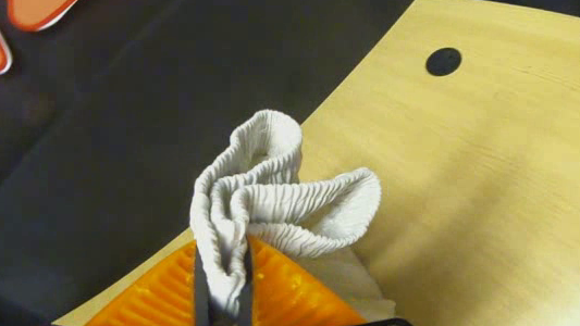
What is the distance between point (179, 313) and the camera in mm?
90

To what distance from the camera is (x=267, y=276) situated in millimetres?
112

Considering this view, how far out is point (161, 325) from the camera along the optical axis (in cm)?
8.4

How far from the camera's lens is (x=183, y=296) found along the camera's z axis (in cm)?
9.8

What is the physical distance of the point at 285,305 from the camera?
98mm

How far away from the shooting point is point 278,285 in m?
0.11

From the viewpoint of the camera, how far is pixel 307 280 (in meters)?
0.11
